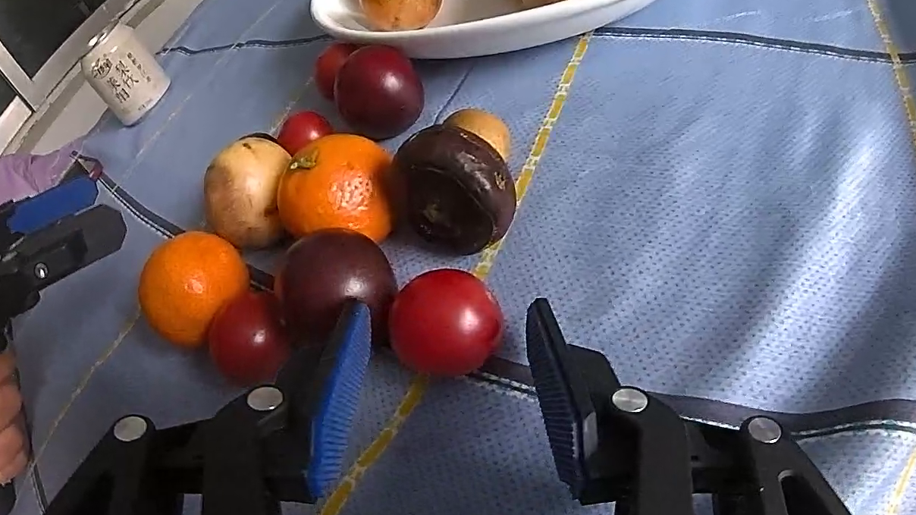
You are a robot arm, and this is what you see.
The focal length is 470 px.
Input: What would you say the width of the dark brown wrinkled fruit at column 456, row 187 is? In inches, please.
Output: 1.4 inches.
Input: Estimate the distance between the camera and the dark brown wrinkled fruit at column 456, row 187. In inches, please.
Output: 5.3 inches.
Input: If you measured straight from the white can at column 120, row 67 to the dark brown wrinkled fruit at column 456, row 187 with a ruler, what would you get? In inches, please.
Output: 14.5 inches.
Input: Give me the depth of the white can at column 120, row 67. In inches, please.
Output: 12.9 inches.
